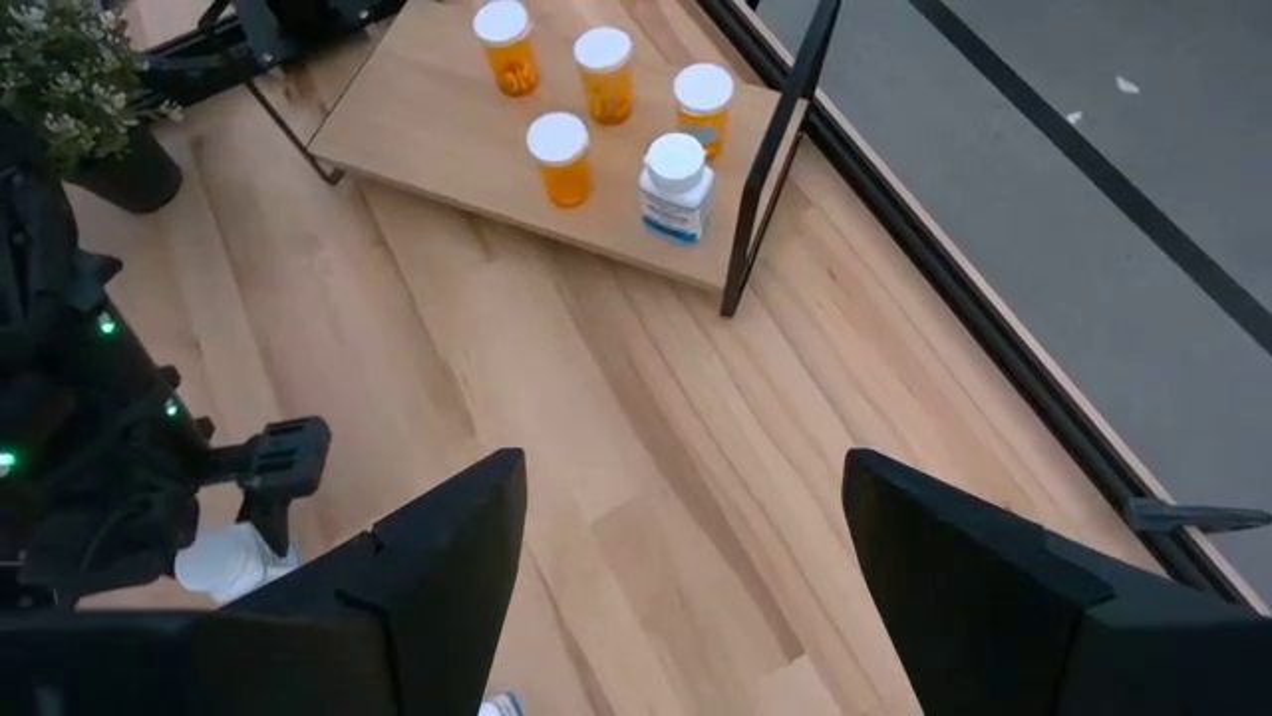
Suppose the fingers open to 9 centimetres. Is the white cap near (559, 130) too wide to slip between them? Reply YES or NO.
NO.
Is the 4 centimetres opening of the gripper wide enough for the white bottle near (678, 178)? Reply YES or NO.
NO.
camera frame: the location of the white cap near (559, 130) relative to the white bottle near (678, 178), as left/right, up/down, forward/back distances? Measure in centimeters.
8.6 centimetres left / 4.7 centimetres up / 4.1 centimetres forward.
